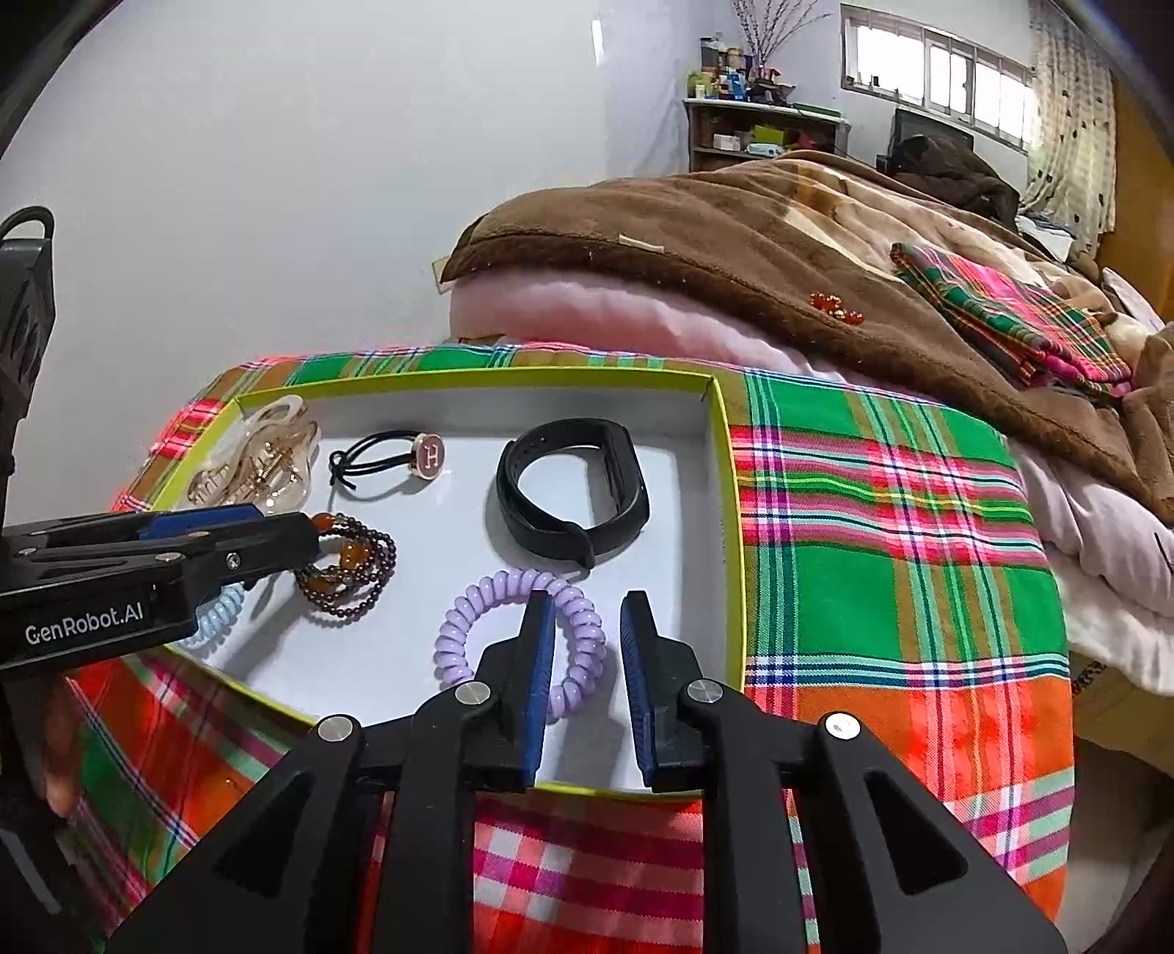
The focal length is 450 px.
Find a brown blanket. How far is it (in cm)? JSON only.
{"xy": [752, 236], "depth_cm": 36.6}
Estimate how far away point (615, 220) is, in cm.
35.3
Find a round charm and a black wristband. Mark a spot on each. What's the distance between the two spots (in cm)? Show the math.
Round charm: pixel (425, 465), depth ≈ 18.5 cm
Black wristband: pixel (540, 531), depth ≈ 15.0 cm
Difference across the image ≈ 5.8 cm
Depth difference = 18.5 − 15.0 = 3.5 cm
Total distance = √(difference across the image² + depth difference²) = √(5.8² + 3.5²) = 6.8 cm
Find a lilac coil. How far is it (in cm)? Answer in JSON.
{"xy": [511, 584], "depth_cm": 14.8}
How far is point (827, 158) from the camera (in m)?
1.001
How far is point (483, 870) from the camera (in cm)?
9.2
